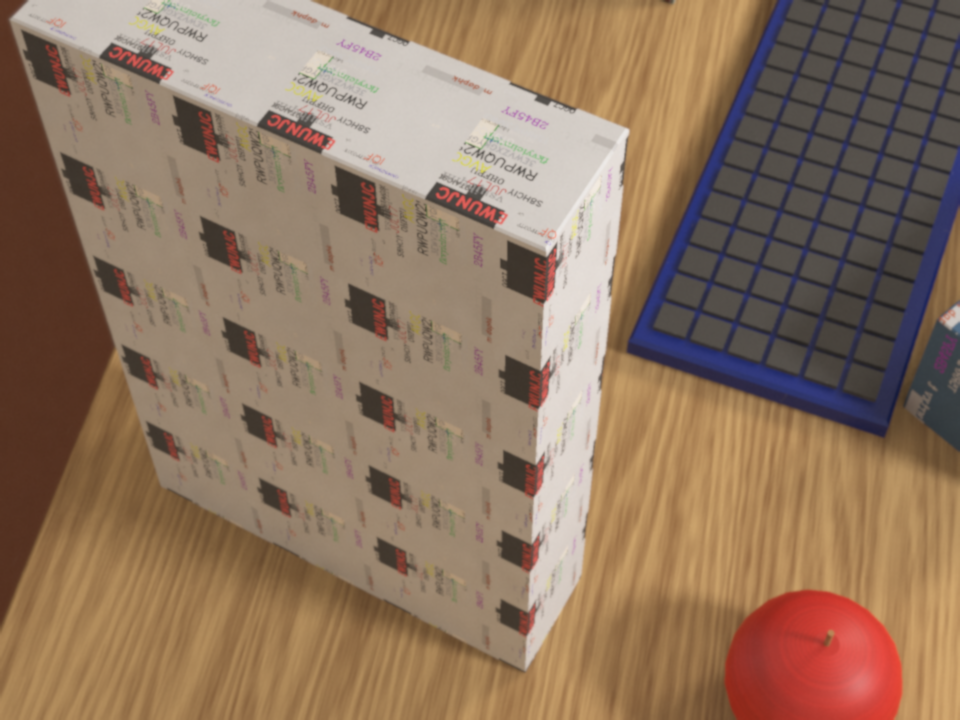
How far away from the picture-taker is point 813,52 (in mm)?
909

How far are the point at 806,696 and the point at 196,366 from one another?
0.896 ft

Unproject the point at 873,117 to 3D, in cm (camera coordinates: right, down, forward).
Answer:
(20.9, -12.9, 88.1)

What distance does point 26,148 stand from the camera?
2.037 m

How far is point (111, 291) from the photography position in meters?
0.641

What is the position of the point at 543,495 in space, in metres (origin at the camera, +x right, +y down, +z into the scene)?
(0.023, 0.050, 0.605)

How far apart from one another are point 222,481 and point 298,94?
0.878 feet

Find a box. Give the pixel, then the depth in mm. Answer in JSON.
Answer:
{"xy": [346, 290], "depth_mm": 548}

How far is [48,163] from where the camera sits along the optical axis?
202.3 centimetres

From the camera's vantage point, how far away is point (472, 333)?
1.733 feet

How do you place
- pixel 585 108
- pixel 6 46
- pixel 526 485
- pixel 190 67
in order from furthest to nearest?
1. pixel 6 46
2. pixel 585 108
3. pixel 526 485
4. pixel 190 67

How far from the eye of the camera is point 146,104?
523 mm

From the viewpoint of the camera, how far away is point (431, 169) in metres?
0.490

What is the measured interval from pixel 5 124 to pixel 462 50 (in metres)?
1.273

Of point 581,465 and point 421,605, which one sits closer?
point 581,465

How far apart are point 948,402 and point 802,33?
0.828ft

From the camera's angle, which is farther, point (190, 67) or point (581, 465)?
point (581, 465)

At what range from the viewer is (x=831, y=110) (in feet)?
2.904
